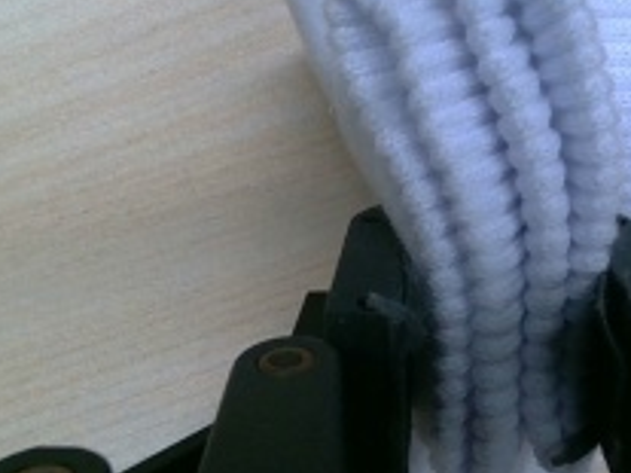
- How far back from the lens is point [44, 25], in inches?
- Depth: 4.7 in.
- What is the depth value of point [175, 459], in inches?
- Depth: 2.8 in.
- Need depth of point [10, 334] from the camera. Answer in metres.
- I'd say 0.123 m.
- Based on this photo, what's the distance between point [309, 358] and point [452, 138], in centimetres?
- The distance is about 3.1 cm.
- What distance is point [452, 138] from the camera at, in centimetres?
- That's 8.0 cm.
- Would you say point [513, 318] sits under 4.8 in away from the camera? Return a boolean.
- True
